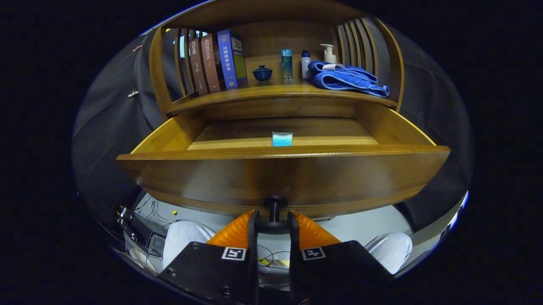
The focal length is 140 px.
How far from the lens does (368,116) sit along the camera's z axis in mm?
306

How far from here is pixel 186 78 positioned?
0.31m

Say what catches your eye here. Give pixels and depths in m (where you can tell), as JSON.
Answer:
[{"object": "brown wooden drawer", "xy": [280, 178], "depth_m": 0.120}, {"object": "small pale-blue translucent packet", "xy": [282, 139]}, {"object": "dark blue lidded cup", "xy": [262, 73], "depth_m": 0.404}, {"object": "small dark round knob", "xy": [274, 202]}, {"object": "folded blue towel", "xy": [345, 78], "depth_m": 0.235}]

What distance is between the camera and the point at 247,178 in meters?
0.12

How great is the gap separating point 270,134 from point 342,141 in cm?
17.4

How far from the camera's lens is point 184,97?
12.41 inches

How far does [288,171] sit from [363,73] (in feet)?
1.22

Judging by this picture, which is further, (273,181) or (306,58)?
(306,58)

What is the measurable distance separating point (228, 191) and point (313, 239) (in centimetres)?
9.8

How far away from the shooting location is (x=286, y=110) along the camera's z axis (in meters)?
0.40

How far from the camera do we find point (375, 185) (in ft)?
0.41

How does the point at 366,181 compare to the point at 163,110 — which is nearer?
the point at 366,181

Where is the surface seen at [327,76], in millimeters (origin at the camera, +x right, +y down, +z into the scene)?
(126, -223, 257)

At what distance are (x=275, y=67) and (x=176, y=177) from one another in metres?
0.59

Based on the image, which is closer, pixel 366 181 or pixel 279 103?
pixel 366 181

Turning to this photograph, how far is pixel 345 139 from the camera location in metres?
0.30

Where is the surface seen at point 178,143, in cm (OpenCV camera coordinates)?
(-23.9, -4.2, 28.8)

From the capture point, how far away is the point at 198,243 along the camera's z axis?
0.07 metres
